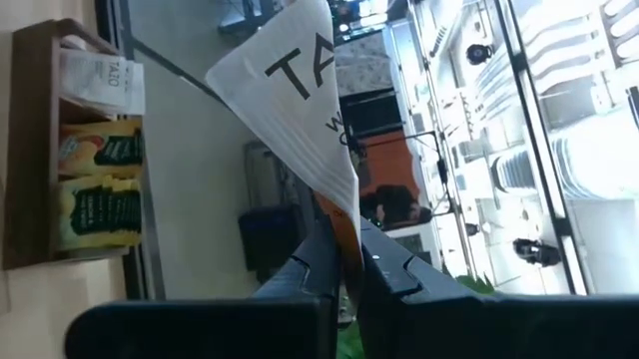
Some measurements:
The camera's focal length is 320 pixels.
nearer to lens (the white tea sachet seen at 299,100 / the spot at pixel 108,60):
white tea sachet seen at 299,100
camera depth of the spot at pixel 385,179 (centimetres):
313
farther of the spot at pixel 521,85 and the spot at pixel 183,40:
spot at pixel 521,85
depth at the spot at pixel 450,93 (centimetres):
385
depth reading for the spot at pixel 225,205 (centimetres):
253
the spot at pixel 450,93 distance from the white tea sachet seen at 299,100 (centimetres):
420
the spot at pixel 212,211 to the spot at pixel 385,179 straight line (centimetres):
164
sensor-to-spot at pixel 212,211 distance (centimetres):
231
